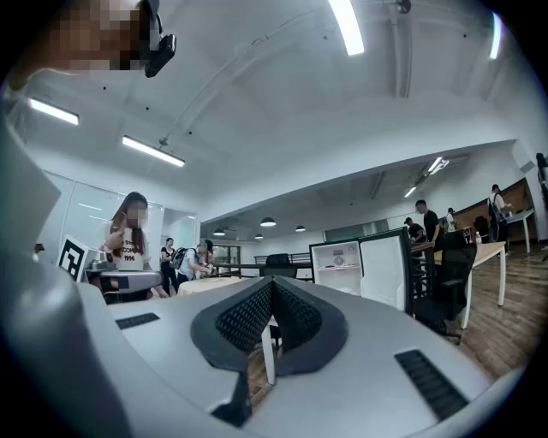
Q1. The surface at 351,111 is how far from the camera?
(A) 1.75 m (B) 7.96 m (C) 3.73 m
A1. A

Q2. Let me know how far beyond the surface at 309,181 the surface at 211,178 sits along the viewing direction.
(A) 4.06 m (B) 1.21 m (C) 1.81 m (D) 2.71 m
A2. C

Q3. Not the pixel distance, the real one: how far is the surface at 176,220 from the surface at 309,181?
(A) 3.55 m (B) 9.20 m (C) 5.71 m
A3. A

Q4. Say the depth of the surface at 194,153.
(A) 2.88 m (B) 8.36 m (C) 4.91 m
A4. A

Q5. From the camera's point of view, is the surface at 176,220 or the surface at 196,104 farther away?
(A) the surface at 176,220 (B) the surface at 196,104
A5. A

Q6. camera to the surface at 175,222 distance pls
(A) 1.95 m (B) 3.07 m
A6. B

